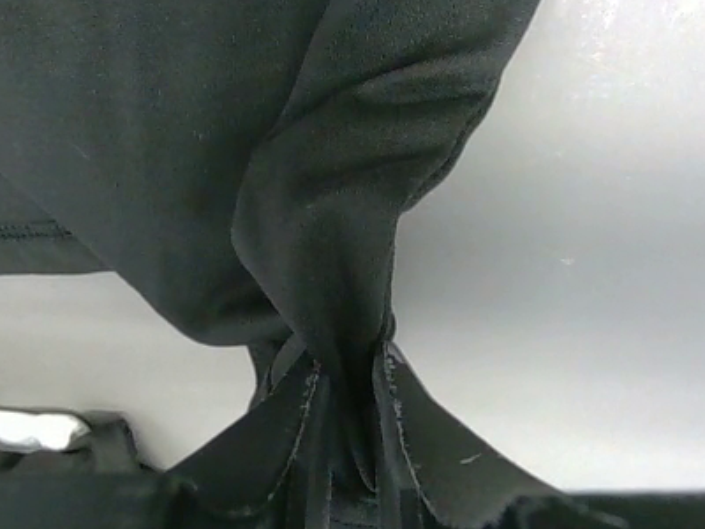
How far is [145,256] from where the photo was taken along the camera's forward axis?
17.8 cm

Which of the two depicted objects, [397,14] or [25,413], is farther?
[25,413]

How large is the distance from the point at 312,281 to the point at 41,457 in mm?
163

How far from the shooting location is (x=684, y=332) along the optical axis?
188 millimetres

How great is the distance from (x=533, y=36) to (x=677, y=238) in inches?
2.58

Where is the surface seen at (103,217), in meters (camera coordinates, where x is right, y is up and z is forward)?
(-0.062, 0.012, 0.170)

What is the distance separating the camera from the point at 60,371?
0.238 m

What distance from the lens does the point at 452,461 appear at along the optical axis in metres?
0.084

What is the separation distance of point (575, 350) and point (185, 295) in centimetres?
11.1

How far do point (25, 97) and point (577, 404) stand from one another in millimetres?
177

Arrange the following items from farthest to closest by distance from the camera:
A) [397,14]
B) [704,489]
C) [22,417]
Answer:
[22,417]
[397,14]
[704,489]

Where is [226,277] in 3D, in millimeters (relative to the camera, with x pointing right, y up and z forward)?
(-34, -4, 184)

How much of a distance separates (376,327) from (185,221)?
58mm

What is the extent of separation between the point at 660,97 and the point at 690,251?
0.046 m

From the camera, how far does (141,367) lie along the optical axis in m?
0.230

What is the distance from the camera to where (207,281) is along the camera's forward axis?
184 mm

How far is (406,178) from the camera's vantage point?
15.1 cm

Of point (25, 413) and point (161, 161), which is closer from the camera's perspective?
point (161, 161)

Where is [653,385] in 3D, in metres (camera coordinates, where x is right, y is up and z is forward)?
(0.090, -0.036, 0.206)

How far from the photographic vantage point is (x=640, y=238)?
6.56 inches

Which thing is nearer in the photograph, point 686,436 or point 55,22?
point 55,22

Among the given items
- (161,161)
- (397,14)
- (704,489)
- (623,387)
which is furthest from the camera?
(623,387)

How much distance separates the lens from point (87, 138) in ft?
0.508
